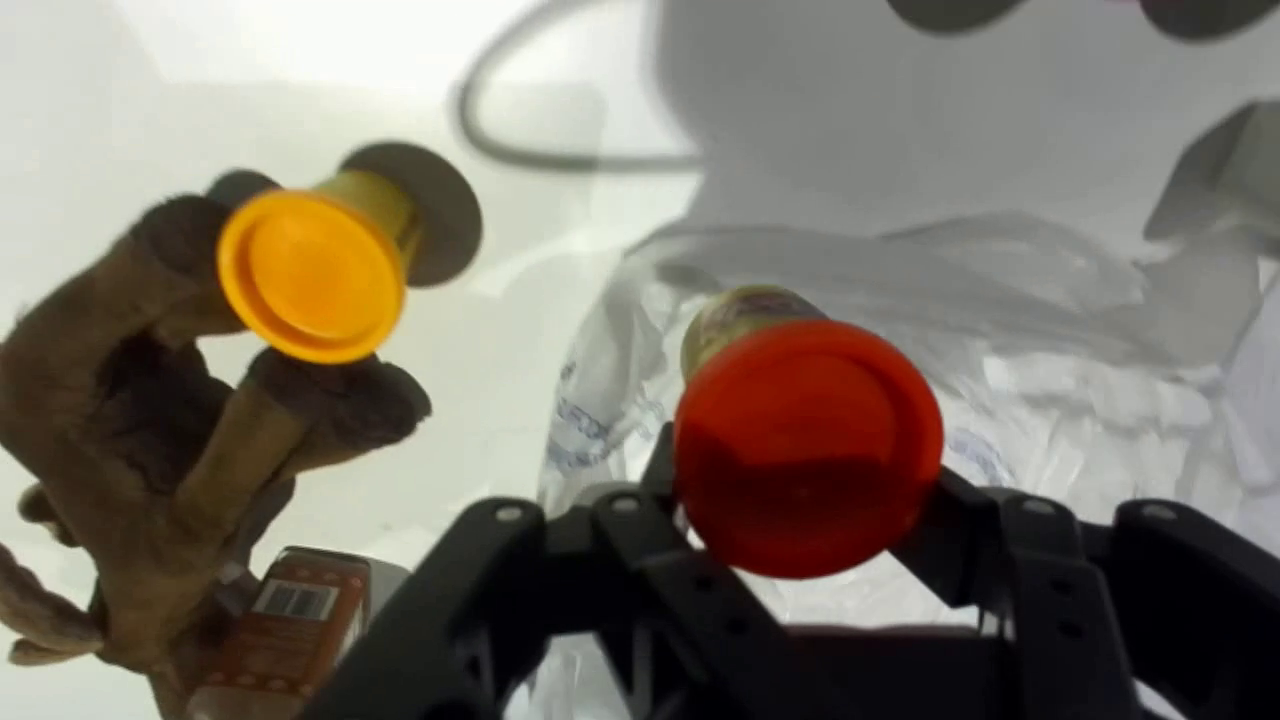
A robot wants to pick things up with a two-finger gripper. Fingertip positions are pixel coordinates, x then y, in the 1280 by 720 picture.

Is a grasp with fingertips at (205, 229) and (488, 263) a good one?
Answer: Yes

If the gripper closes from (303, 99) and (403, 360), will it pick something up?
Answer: Yes

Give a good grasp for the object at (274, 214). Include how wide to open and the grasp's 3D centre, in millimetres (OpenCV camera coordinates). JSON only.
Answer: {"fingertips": [[245, 158], [437, 319]], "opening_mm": 73, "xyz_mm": [-95, -38, 233]}

